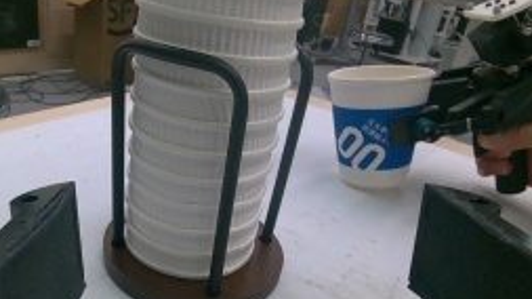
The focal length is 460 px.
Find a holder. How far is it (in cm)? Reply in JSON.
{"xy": [179, 295], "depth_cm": 23.4}
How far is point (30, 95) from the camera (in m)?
2.360
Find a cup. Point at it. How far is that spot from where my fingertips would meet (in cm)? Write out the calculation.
Where the fingertips would meet: at (245, 236), depth ~ 11.4 cm
Cup: at (377, 93), depth ~ 35.2 cm
Ahead = object depth - fingertip depth = 35.2 - 11.4 = 23.8 cm
Right of the fingertips ~ 12.3 cm
Down from the fingertips ~ -9.4 cm
Total distance = sqrt(ahead**2 + right**2 + down**2) = sqrt(23.8**2 + 12.3**2 + (-9.4)**2) = 28.4 cm
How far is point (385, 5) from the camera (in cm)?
402.6
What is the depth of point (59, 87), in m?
2.540
